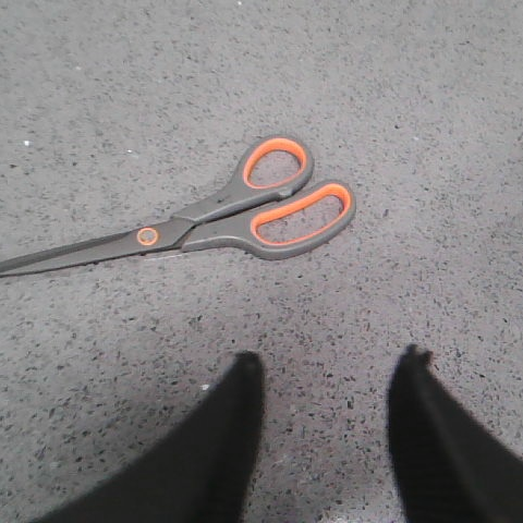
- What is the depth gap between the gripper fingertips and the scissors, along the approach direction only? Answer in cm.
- 19.1 centimeters.
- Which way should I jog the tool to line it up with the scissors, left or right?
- Left.
